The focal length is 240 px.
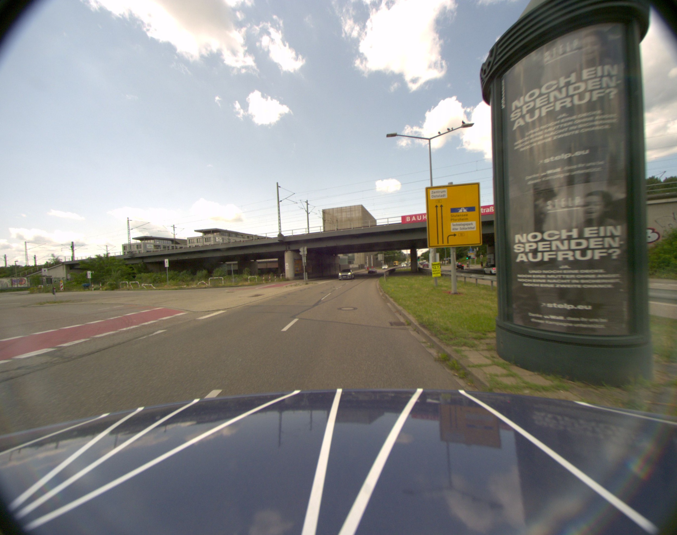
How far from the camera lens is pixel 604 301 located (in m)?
2.58

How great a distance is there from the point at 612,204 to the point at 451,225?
9496 mm

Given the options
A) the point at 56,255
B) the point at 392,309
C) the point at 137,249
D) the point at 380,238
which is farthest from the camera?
the point at 56,255

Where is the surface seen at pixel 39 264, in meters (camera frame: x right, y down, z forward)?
(-90.07, -1.64, 71.18)

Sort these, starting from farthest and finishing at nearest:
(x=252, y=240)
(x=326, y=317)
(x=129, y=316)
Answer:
(x=252, y=240), (x=129, y=316), (x=326, y=317)

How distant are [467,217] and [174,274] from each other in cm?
5361

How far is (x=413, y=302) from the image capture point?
999 cm

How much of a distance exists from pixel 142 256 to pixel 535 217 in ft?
239

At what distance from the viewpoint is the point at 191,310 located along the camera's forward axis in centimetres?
1103

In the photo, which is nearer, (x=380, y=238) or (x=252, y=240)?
(x=380, y=238)

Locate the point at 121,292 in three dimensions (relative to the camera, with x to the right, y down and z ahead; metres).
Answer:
(-23.94, 2.40, 26.01)

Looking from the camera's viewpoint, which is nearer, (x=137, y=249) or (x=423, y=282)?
(x=423, y=282)

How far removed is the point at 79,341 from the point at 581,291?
10.2m

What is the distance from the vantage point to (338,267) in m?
62.6

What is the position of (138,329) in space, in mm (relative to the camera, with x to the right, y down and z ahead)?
(-6197, 1826, 7321)

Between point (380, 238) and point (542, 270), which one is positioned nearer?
point (542, 270)

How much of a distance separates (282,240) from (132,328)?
29.8 metres

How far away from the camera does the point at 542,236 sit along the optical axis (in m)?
2.83

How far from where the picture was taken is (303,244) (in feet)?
125

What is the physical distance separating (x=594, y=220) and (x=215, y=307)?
12.5 meters

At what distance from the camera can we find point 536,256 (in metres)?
2.90

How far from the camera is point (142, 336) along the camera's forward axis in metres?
6.45

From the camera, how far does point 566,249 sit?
273 centimetres
